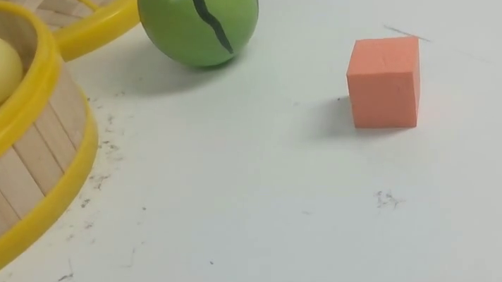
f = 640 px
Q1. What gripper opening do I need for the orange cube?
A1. 36 millimetres

